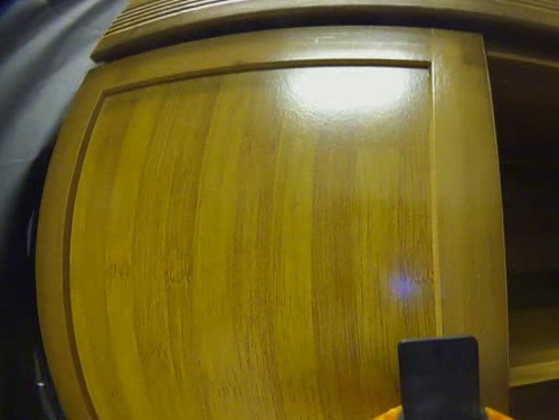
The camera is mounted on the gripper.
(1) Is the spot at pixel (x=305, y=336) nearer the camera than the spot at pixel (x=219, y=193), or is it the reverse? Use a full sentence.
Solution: When the spot at pixel (x=305, y=336) and the spot at pixel (x=219, y=193) are compared by distance to the camera, the closer is the spot at pixel (x=305, y=336).
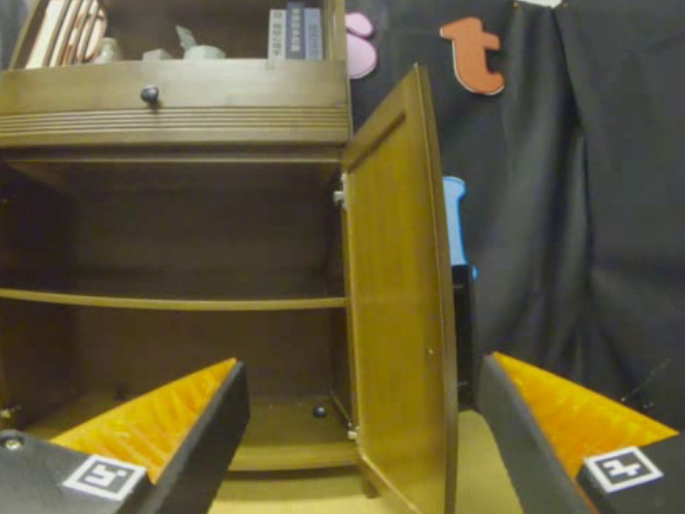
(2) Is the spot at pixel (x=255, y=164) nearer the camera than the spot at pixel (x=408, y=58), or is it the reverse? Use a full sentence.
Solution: When the spot at pixel (x=255, y=164) and the spot at pixel (x=408, y=58) are compared by distance to the camera, the closer is the spot at pixel (x=255, y=164).
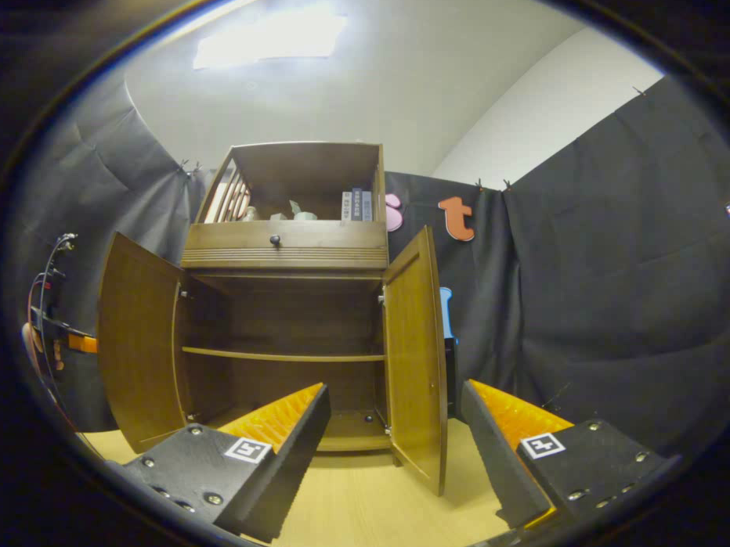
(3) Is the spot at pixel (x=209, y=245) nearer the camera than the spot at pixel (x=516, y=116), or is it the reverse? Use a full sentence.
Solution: When the spot at pixel (x=209, y=245) and the spot at pixel (x=516, y=116) are compared by distance to the camera, the closer is the spot at pixel (x=209, y=245).
